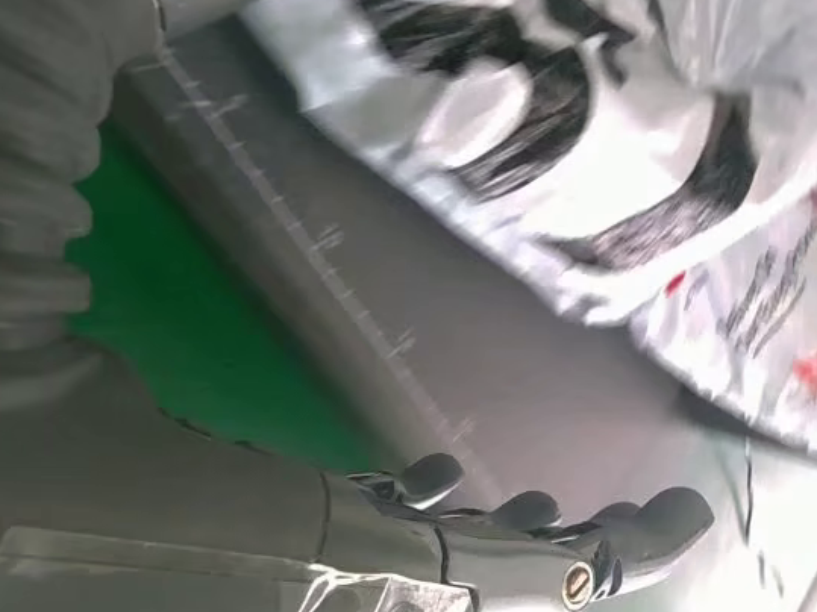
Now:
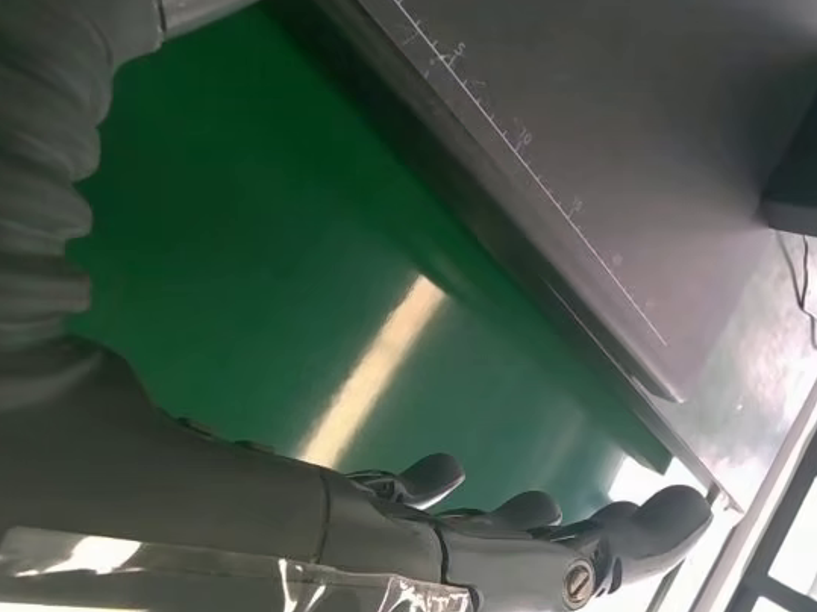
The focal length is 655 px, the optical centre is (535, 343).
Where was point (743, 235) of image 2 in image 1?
[665, 436]
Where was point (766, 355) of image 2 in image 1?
[697, 593]
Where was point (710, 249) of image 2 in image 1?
[611, 441]
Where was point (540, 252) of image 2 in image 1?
[350, 400]
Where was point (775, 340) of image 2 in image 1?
[710, 574]
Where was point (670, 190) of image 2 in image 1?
[556, 357]
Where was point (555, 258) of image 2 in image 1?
[371, 412]
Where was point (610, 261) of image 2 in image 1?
[458, 430]
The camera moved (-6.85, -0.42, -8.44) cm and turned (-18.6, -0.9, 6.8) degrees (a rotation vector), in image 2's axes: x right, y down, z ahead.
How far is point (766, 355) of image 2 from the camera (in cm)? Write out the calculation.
In image 1: (697, 593)
Lens distortion: small
With the camera's turn undone = (697, 593) rotated by (18.6, 0.9, -6.8) degrees = (712, 350)
Shift in x = 712 − 766 = -54 px
Pixels from centre = 712 − 535 = 177 px
Depth = (focal length × move right − pixels from centre × move ahead) ÷ shift = (655 × (-6.85) − 177 × (-8.44)) ÷ (-54) = (-4486.75 − (-1493.88)) ÷ (-54) = -2992.87 ÷ (-54) = 55.4 cm
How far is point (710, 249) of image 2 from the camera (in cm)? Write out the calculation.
In image 1: (611, 441)
Lens distortion: small
With the camera's turn undone = (611, 441) rotated by (18.6, 0.9, -6.8) degrees = (620, 216)
Shift in x = 620 − 710 = -90 px
Pixels from centre = 620 − 535 = 85 px
Depth = (focal length × move right − pixels from centre × move ahead) ÷ shift = (655 × (-6.85) − 85 × (-8.44)) ÷ (-90) = (-4486.75 − (-717.4)) ÷ (-90) = -3769.35 ÷ (-90) = 41.9 cm
